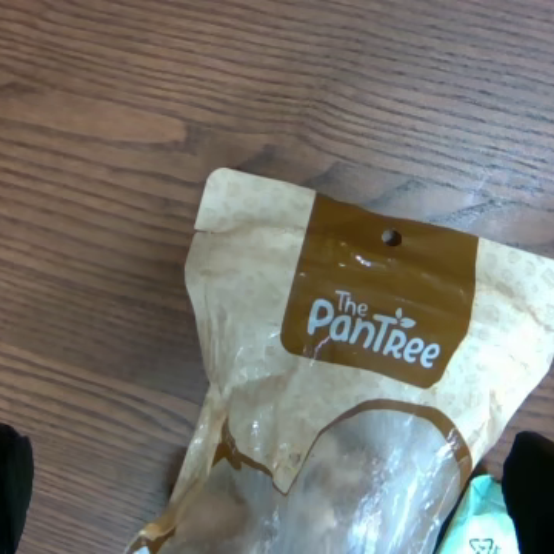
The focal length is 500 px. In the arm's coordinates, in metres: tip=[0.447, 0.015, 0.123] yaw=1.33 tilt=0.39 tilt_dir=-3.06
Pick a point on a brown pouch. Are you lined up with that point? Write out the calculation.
Brown pouch: at (380, 320)
Going straight down, the gripper lands at: (291, 350)
Error right in the image ≈ 0.032 m
Error up in the image ≈ 0.011 m
Image right, in the arm's axes = (cos(yaw), sin(yaw)) = (cos(1.33), sin(1.33)) = (0.238, 0.971)
Image up, in the arm's axes = (-sin(yaw), cos(yaw)) = (-0.971, 0.238)
Move = error right · image right + error up · image up = 0.032 · (0.238, 0.971) + 0.011 · (-0.971, 0.238) = (-0.003, 0.034) m
Target = tip + move = (0.447, 0.015) + (-0.003, 0.034) = (0.444, 0.049) m
Length of the move = √((-0.003)² + 0.034²) = 0.034 m
Lined up (within 0.02 m)? 0.034 ≥ 0.02, so no
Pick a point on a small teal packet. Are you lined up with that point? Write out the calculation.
Small teal packet: at (480, 533)
Going straight down, the gripper lands at: (291, 350)
Error right in the image ≈ 0.077 m
Error up in the image ≈ -0.079 m
Image right, in the arm's axes = (cos(yaw), sin(yaw)) = (cos(1.33), sin(1.33)) = (0.238, 0.971)
Image up, in the arm's axes = (-sin(yaw), cos(yaw)) = (-0.971, 0.238)
Move = error right · image right + error up · image up = 0.077 · (0.238, 0.971) + (-0.079) · (-0.971, 0.238) = (0.095, 0.056) m
Target = tip + move = (0.447, 0.015) + (0.095, 0.056) = (0.542, 0.071) m
Length of the move = √(0.095² + 0.056²) = 0.110 m
Lined up (within 0.02 m)? 0.110 ≥ 0.02, so no
